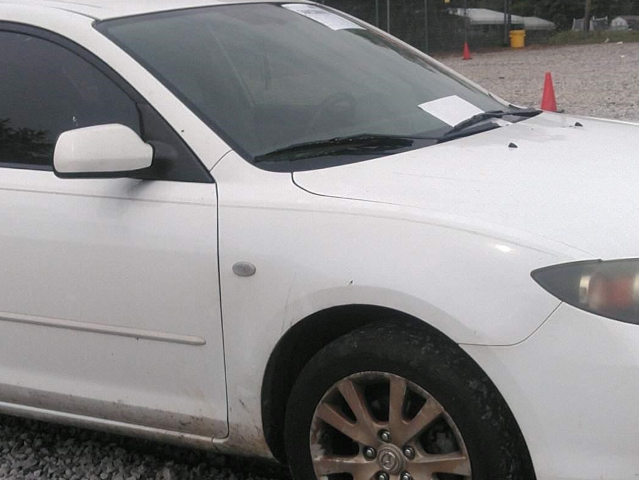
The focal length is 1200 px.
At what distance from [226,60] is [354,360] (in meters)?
1.30

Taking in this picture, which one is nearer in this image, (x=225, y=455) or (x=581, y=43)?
(x=225, y=455)

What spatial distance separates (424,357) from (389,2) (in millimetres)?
32060

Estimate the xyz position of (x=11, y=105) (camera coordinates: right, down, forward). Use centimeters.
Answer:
(-107, -46, 416)

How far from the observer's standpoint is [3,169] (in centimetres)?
407

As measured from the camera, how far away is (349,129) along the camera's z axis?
3.91m

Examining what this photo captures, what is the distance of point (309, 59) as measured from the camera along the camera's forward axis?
4.27 meters

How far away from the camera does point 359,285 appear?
10.7ft

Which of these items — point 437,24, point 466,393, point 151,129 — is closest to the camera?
point 466,393

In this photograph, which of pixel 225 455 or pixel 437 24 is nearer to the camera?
pixel 225 455

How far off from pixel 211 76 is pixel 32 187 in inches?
27.4

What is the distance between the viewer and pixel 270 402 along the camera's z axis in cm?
355

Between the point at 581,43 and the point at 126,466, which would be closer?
the point at 126,466

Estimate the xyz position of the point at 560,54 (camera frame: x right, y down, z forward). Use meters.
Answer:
(6.96, -5.34, 35.03)

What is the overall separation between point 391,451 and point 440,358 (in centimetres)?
32

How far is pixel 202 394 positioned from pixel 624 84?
59.7 feet

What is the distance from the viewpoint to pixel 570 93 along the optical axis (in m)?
19.2

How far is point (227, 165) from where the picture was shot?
3.63 meters

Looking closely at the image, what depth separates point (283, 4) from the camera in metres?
4.76

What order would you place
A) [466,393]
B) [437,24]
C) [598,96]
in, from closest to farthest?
[466,393] < [598,96] < [437,24]

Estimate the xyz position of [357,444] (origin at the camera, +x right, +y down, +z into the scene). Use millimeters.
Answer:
(108, 579, 3364)

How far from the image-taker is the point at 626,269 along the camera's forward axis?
3052 millimetres

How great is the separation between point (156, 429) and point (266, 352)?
59 cm
